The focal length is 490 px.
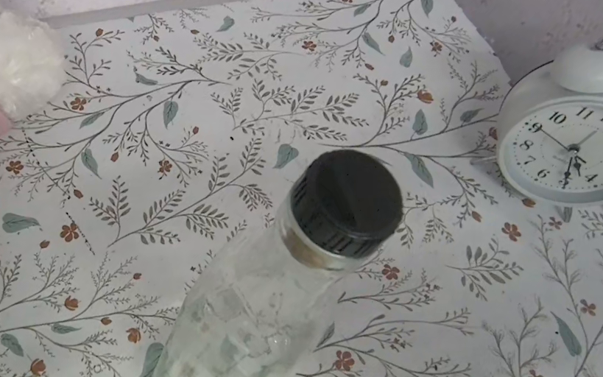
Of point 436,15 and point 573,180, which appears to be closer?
point 573,180

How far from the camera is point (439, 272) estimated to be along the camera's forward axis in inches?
18.90

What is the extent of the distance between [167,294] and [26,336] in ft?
0.377

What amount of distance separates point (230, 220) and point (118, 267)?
0.348 feet

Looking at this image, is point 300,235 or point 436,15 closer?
point 300,235

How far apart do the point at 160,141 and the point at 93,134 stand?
6.3 cm

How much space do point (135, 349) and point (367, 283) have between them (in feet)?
0.668

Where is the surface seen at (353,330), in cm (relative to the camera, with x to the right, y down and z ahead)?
(3.7, 10.8, 42.5)

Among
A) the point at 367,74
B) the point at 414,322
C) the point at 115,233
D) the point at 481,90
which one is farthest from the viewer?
the point at 481,90

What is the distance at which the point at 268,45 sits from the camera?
1.823 ft

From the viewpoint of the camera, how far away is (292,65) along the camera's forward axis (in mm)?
552

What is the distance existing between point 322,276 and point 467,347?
1.047 ft

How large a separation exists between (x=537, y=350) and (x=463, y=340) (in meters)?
0.060

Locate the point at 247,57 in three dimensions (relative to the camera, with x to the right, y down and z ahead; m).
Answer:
(-0.060, -0.129, 0.539)

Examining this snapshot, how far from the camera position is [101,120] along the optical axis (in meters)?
0.443

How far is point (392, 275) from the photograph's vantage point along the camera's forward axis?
46.4 cm

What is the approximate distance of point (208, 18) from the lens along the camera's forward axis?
1.802 feet

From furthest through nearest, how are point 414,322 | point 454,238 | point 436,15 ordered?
point 436,15 > point 454,238 > point 414,322

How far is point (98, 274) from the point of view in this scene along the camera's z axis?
371mm

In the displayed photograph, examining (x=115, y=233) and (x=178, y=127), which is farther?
(x=178, y=127)

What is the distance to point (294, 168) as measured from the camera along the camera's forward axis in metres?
0.485

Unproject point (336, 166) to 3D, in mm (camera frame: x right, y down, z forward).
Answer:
(8, -6, 158)

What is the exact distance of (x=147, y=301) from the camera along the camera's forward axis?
0.375 m
